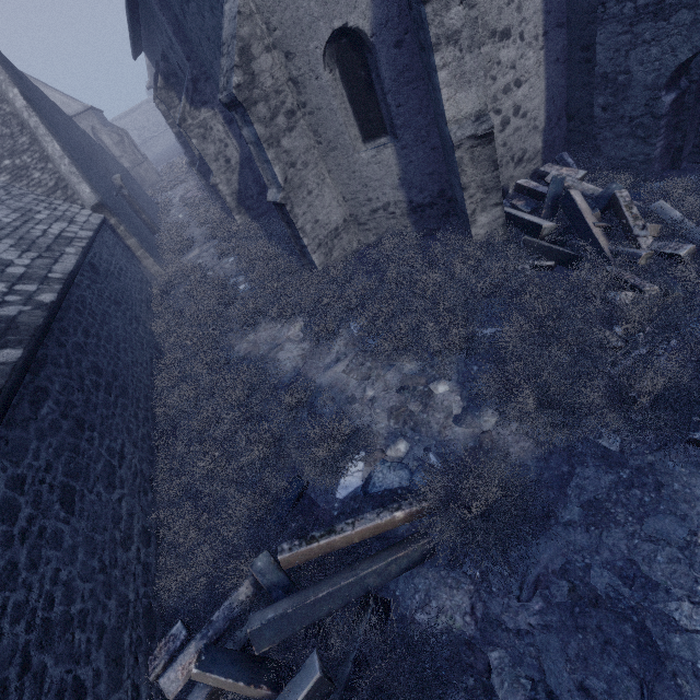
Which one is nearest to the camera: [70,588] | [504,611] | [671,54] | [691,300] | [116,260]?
[504,611]

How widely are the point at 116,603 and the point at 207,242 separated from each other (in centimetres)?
1342

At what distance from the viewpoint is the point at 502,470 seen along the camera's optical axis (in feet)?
12.6

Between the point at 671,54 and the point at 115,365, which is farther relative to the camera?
the point at 115,365

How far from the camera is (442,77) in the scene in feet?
16.6

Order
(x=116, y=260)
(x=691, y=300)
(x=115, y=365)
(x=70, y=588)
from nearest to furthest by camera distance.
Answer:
(x=70, y=588), (x=691, y=300), (x=115, y=365), (x=116, y=260)

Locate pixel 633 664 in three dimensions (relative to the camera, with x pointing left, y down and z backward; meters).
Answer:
(-2.15, 2.39, -2.66)

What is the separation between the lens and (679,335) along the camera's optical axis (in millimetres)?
3801

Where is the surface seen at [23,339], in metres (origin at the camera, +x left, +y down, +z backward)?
(4.54, -0.14, -4.86)

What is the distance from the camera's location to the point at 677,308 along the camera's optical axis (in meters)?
4.31

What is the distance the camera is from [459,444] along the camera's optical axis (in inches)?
172

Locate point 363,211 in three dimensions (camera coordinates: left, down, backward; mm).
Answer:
(-324, -3280, -8297)

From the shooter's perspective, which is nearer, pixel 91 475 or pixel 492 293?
pixel 91 475

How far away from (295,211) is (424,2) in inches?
157

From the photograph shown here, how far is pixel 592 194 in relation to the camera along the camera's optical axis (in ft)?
20.1

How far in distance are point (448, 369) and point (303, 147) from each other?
5483 millimetres

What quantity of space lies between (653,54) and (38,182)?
17.1 metres

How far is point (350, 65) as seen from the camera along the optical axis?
6.28m

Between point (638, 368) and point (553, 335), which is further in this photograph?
point (553, 335)

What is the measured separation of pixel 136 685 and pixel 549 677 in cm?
383

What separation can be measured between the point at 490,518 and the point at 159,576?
4208mm

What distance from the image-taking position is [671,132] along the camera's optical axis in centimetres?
589

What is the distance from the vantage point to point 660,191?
18.4 ft
